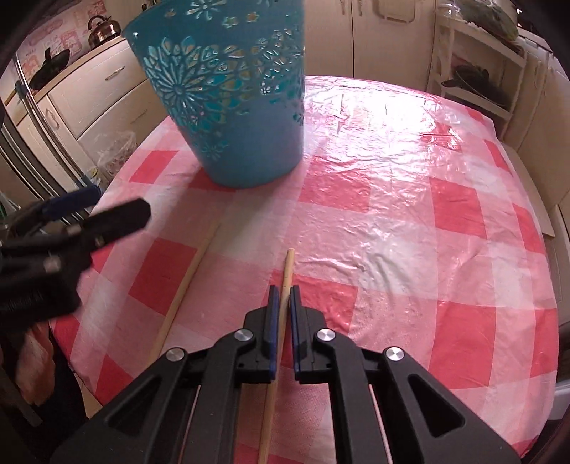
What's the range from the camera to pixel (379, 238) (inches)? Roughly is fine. 6 in
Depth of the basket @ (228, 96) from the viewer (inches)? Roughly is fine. 4 in
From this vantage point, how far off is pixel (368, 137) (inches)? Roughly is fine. 8 in
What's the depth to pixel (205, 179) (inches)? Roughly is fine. 8 in
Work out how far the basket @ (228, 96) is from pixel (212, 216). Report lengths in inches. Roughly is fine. 4 in
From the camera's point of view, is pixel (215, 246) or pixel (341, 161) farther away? pixel (341, 161)
